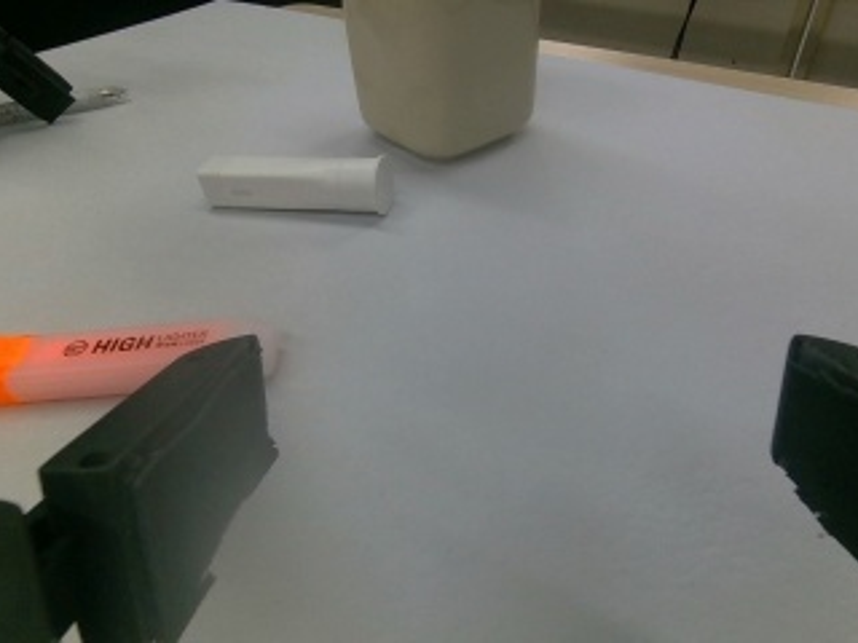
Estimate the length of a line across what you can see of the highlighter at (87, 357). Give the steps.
True span: about 2.0 cm
Edges: (86, 334), (89, 396)
Apparent span = sqrt((89 - 86)^2 + (396 - 334)^2) = 62 px
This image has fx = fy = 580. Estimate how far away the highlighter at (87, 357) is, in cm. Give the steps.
Distance = focal length * true span / apparent span = 580 * 2.0 / 62 = 18.7 cm
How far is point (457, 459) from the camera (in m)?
0.174
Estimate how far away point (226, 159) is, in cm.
28.3
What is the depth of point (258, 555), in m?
0.153
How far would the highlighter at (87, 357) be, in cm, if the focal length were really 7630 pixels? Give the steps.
Distance = focal length * true span / apparent span = 7630 * 2.0 / 62 = 246.1 cm
